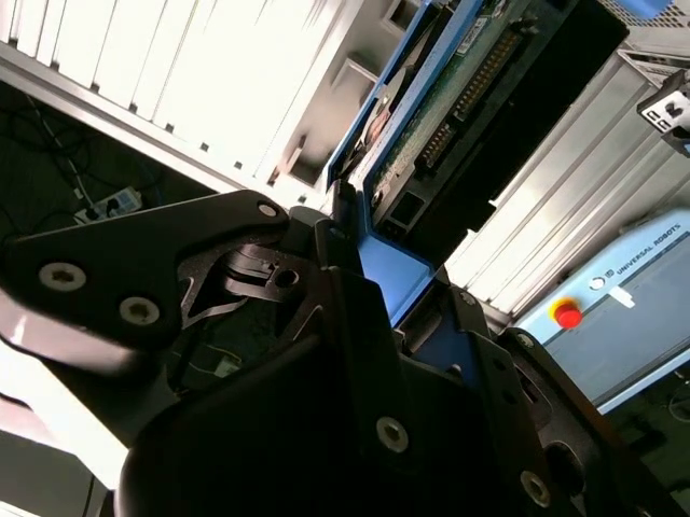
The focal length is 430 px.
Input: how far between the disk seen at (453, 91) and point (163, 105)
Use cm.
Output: Approximately 40.0 cm.
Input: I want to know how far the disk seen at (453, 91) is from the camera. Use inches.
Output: It's roughly 4.8 in from the lens.
